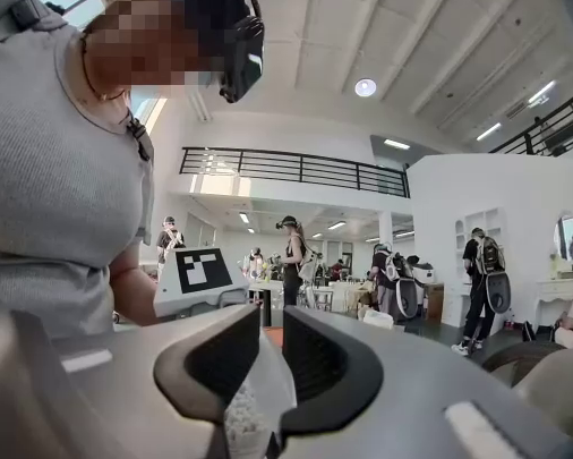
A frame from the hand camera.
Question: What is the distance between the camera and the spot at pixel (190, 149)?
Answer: I'd say 379.7 cm.

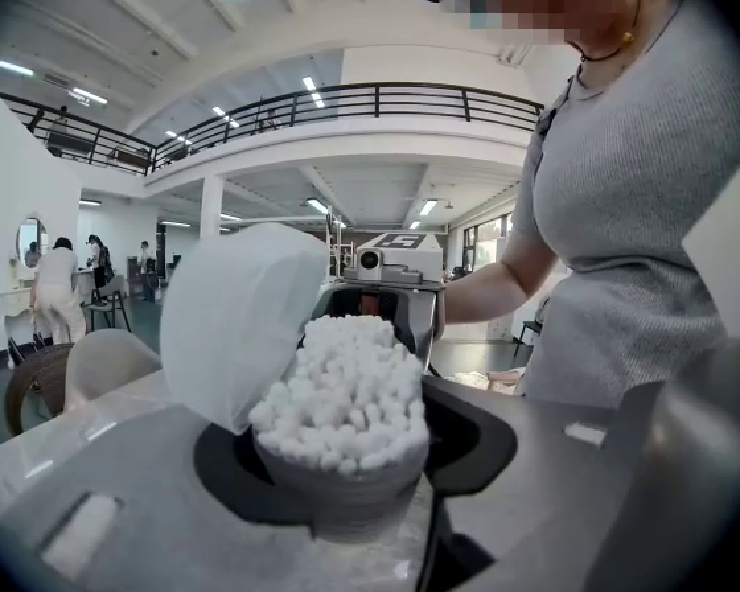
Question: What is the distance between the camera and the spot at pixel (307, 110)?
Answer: I'd say 221.9 cm.

